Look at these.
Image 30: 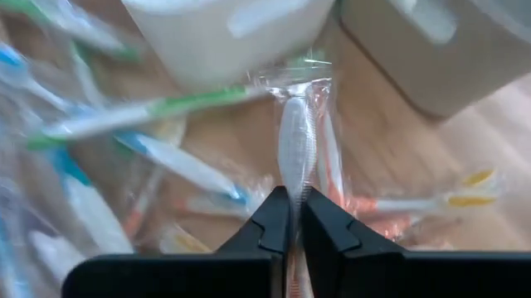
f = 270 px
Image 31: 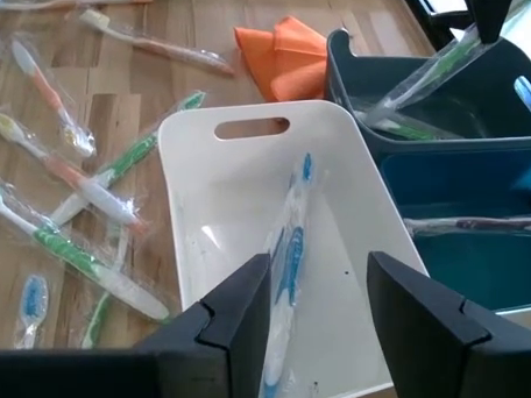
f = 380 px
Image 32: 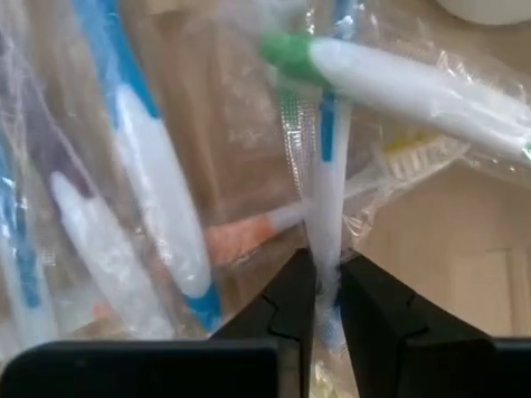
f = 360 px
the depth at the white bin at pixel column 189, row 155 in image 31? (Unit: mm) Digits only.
284

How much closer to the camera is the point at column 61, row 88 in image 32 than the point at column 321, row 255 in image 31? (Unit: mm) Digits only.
181

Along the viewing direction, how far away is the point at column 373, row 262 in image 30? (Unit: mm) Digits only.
45

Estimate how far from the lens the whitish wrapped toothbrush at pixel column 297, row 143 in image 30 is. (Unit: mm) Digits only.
110

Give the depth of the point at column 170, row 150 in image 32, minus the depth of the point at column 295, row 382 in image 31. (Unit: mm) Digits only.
-134

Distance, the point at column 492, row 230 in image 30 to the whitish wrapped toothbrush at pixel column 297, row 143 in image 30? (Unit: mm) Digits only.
144

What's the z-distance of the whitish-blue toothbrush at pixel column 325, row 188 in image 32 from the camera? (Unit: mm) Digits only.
103

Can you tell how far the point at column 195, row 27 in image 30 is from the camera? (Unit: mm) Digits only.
121

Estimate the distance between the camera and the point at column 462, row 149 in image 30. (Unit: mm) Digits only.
182

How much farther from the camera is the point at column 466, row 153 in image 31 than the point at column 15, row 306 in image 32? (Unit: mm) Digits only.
170

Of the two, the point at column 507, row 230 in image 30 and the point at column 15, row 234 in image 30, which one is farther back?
point at column 507, row 230 in image 30

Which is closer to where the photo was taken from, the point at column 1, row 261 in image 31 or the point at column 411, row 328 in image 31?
point at column 411, row 328 in image 31

